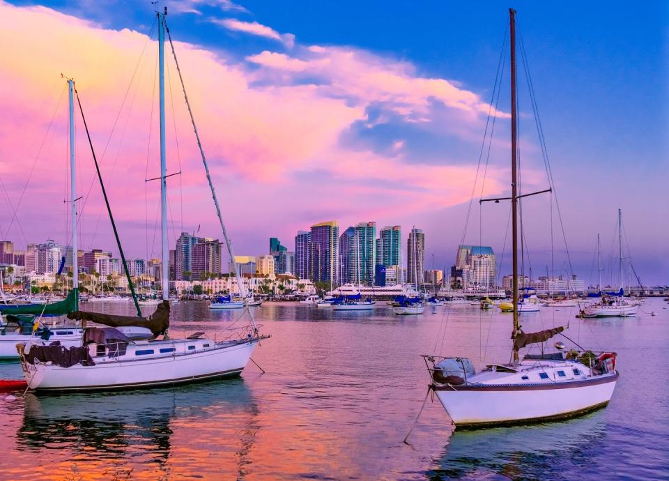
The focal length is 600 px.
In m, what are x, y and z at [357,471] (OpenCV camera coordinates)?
(0.77, 7.64, 19.83)

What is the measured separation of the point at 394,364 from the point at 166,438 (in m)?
25.7

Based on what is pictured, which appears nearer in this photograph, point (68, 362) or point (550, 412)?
point (550, 412)

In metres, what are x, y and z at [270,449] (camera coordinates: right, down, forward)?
(-2.38, 7.81, 22.38)

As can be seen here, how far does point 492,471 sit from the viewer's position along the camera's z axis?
795 inches

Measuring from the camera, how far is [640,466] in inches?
837

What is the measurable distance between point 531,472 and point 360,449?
19.9 feet

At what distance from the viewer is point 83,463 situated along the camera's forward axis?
66.6 ft

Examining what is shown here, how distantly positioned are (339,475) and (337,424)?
6.84 meters

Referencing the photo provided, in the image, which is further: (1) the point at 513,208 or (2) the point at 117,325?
(2) the point at 117,325

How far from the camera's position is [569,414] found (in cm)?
2628

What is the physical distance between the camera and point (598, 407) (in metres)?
28.5

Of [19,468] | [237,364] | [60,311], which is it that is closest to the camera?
[19,468]

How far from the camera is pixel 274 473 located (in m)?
19.7

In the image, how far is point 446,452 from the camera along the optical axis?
22.2 meters

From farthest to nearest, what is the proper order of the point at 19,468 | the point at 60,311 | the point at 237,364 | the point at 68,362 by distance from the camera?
1. the point at 60,311
2. the point at 237,364
3. the point at 68,362
4. the point at 19,468

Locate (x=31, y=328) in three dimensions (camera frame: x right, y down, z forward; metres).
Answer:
(-22.16, 6.45, 43.88)

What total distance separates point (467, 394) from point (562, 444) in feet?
13.4

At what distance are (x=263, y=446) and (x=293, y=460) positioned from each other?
6.90 ft

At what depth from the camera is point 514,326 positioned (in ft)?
92.8

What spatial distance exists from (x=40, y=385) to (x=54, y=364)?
1630 millimetres

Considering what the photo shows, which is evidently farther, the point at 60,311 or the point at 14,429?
the point at 60,311

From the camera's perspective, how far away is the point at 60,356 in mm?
31062
